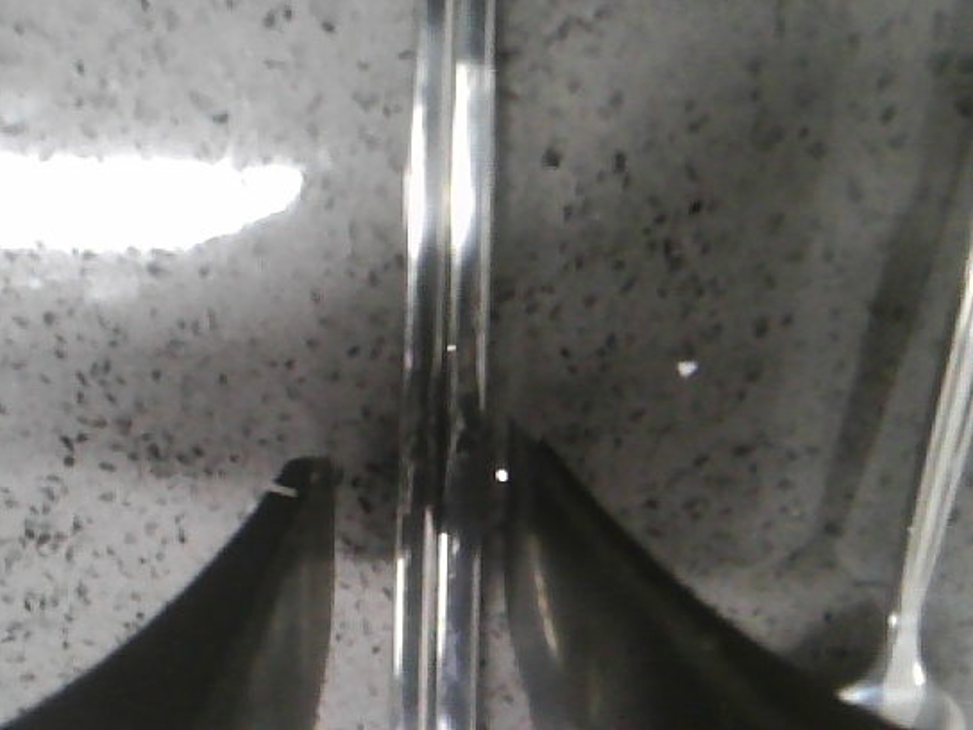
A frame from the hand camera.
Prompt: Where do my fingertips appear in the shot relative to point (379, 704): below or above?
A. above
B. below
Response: A. above

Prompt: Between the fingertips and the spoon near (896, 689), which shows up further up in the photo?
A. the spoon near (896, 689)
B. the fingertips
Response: B. the fingertips

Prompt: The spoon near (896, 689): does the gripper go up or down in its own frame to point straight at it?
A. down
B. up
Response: A. down

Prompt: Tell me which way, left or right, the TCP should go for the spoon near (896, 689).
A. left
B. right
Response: B. right

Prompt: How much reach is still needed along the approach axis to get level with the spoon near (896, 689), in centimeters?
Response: 1.2 centimeters

